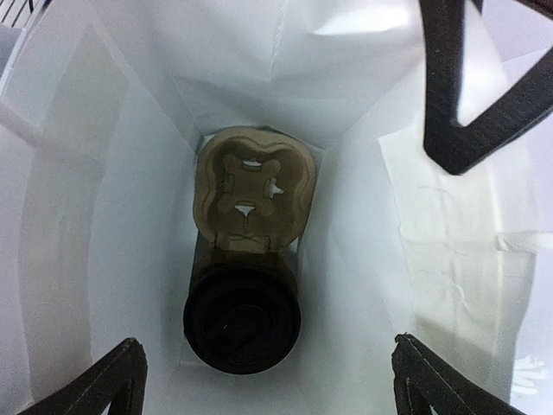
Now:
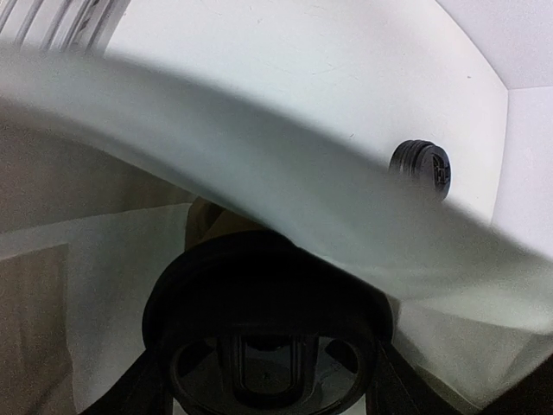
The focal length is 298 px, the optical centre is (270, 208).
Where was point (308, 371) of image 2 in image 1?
moved
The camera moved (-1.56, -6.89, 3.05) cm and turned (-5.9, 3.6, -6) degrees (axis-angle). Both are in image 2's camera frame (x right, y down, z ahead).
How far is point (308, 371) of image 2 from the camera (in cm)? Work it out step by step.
In image 1: it moved, so can't triangulate
Estimated depth ≈ 8.0 cm
